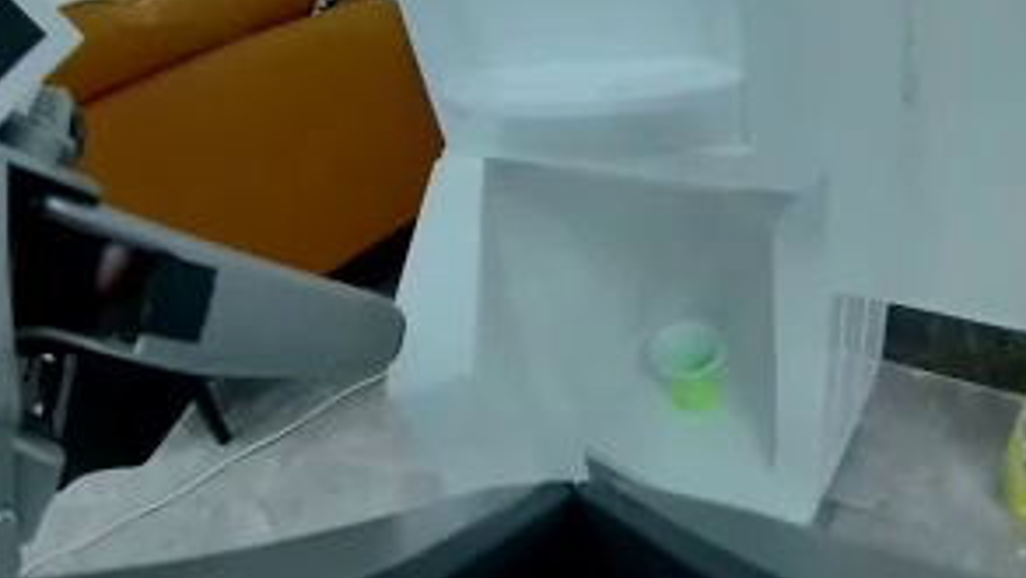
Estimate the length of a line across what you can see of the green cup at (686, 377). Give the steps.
Real size ≈ 9.3 cm
Opposite edges: (686, 320), (686, 411)
Size in the image = 411 - 320 = 91 px
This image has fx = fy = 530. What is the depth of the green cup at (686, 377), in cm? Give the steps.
Distance = focal length · real size / size in the image = 530 · 9.3 / 91 = 54.2 cm
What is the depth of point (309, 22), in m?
0.767
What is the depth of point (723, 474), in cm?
47.7
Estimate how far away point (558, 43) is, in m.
0.333
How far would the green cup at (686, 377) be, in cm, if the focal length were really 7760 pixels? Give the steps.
Distance = focal length · real size / size in the image = 7760 · 9.3 / 91 = 793.1 cm
